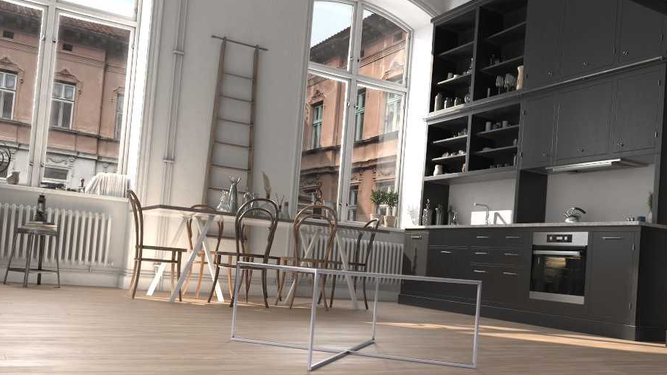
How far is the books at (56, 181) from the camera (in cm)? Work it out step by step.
Edges: (41, 180), (67, 182)
True span ≈ 25.8 cm
Apparent span = √((67 − 41)² + (182 − 180)²) = 26 px
Focal length ≈ 650 px
Distance from the camera = focal length × true span / apparent span = 650 × 25.8 / 26 = 645.0 cm
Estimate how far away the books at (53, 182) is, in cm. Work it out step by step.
Edges: (41, 181), (65, 183)
True span ≈ 24.8 cm
Apparent span = √((65 − 41)² + (183 − 181)²) = 24 px
Distance from the camera = focal length × true span / apparent span = 650 × 24.8 / 24 = 671.7 cm
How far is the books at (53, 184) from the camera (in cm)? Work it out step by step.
Edges: (40, 182), (66, 185)
True span ≈ 26.4 cm
Apparent span = √((66 − 40)² + (185 − 182)²) = 26 px
Distance from the camera = focal length × true span / apparent span = 650 × 26.4 / 26 = 660.0 cm
